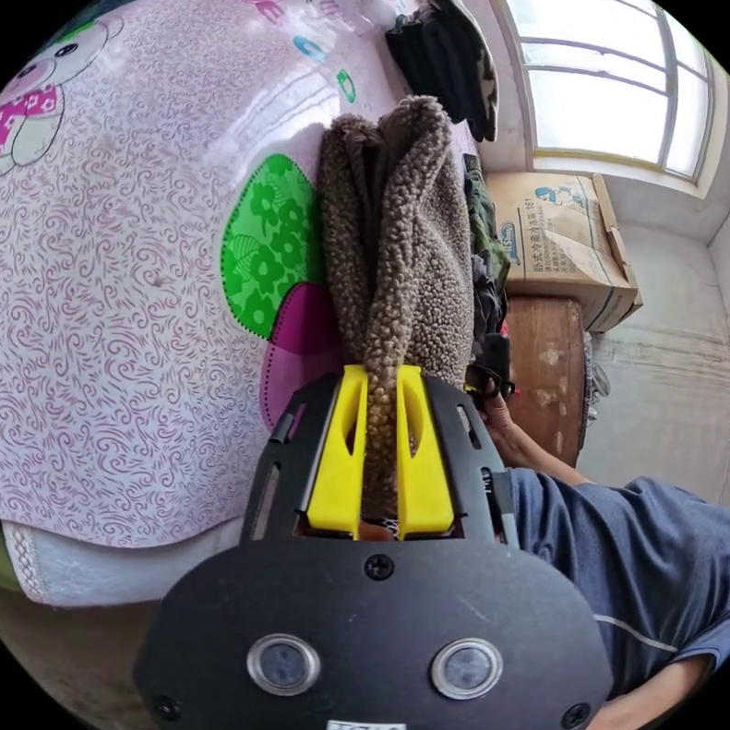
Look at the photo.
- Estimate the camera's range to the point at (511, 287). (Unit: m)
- approx. 1.30 m
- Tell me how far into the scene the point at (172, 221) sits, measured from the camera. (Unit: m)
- approx. 0.09 m
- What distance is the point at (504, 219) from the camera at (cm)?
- approx. 136 cm
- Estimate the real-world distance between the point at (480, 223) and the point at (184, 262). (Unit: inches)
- approx. 37 in
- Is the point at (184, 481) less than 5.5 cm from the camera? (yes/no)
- no
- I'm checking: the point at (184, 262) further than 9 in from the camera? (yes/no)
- no
